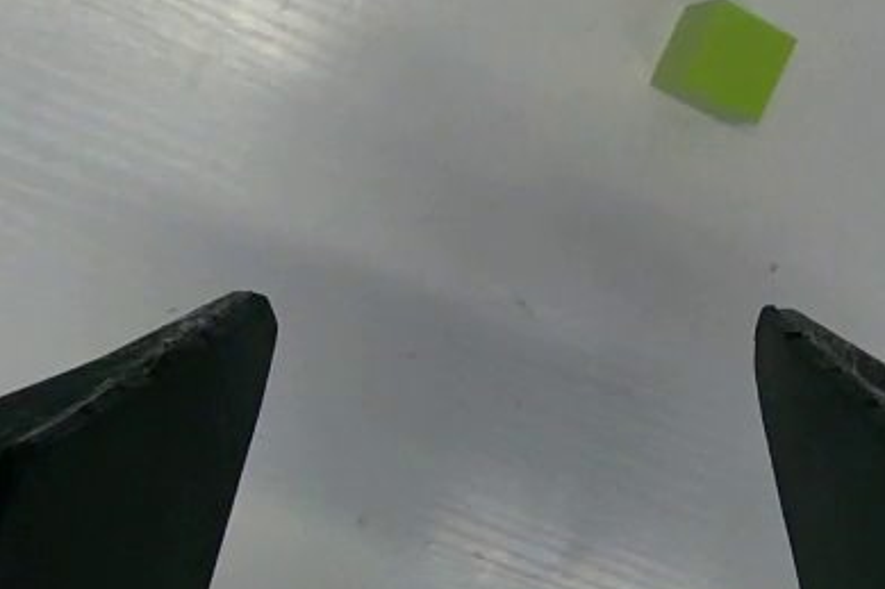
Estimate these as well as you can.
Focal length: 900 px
Does the small green cube seen at (722, 60) surpass 0.02 meters in width? Reply YES or NO. YES.
What distance is the small green cube seen at (722, 60) from the camera at? 0.23 meters.
